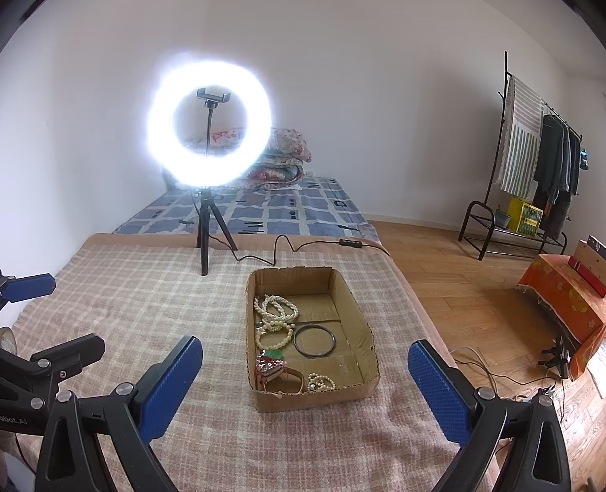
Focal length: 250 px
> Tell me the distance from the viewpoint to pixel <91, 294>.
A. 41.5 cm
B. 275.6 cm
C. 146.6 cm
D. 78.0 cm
A
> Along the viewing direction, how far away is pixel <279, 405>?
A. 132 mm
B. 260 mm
B
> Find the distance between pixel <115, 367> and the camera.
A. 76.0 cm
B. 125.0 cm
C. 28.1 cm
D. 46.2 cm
C
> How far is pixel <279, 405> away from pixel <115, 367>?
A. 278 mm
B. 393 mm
A
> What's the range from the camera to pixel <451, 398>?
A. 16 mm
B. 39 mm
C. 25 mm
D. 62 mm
D
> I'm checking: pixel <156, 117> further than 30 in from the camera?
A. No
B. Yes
A
